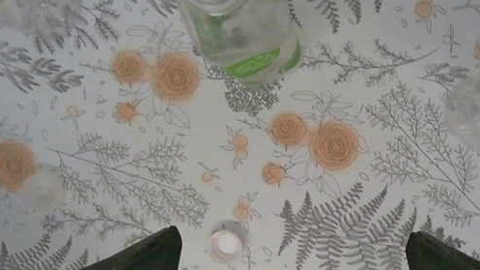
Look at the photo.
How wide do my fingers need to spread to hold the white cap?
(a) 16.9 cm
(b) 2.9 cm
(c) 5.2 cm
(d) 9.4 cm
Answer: b
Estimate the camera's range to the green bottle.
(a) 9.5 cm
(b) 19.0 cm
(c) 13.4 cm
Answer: b
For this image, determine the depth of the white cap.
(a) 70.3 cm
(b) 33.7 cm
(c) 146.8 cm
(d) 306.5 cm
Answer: b
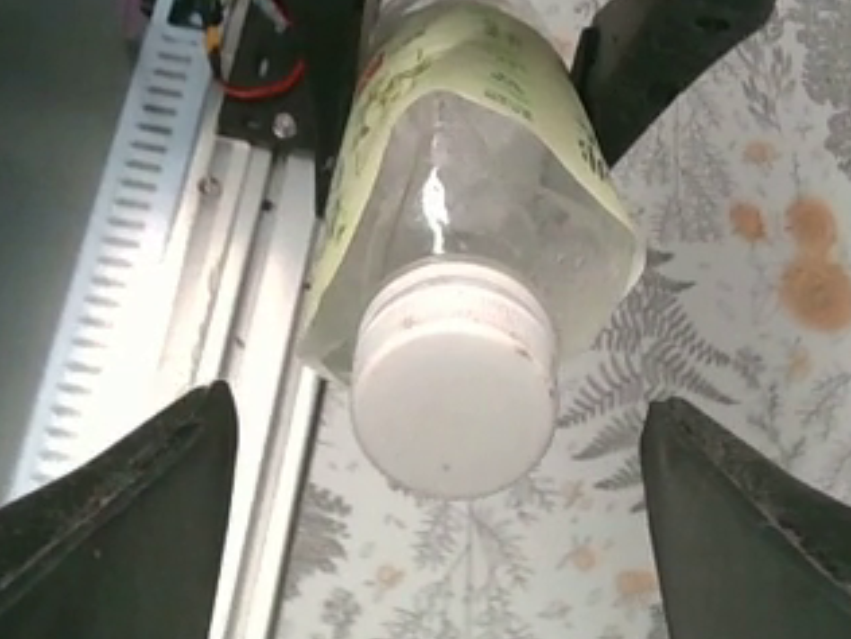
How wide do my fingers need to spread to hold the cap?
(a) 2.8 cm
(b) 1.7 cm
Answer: a
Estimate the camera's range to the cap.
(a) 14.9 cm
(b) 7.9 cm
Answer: a
